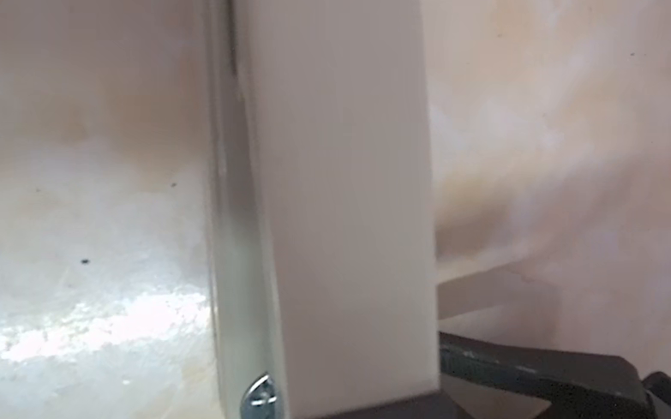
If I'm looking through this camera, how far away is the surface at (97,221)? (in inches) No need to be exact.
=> roughly 5 in
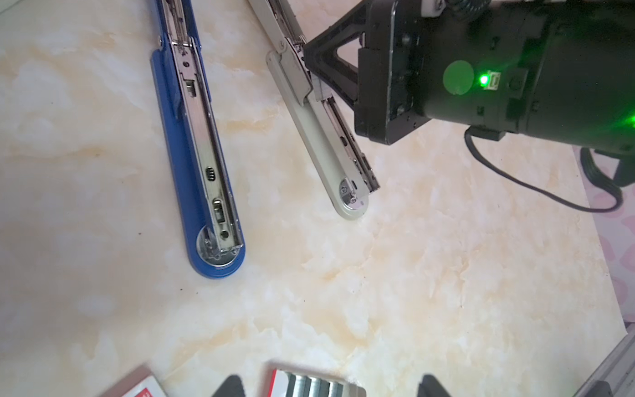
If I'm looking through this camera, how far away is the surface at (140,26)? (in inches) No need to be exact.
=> roughly 9 in
